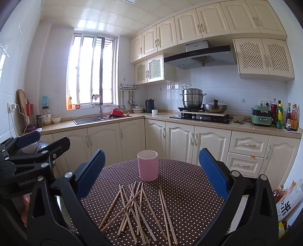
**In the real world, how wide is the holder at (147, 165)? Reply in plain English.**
Measured across, the holder at (147, 165) comes to 3.0 in.

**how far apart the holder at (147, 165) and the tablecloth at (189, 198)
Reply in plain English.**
Going straight from the holder at (147, 165) to the tablecloth at (189, 198) covers 7.6 in.

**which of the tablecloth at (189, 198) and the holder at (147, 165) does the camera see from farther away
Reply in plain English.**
Depth comparison of the tablecloth at (189, 198) and the holder at (147, 165): the farther is the holder.

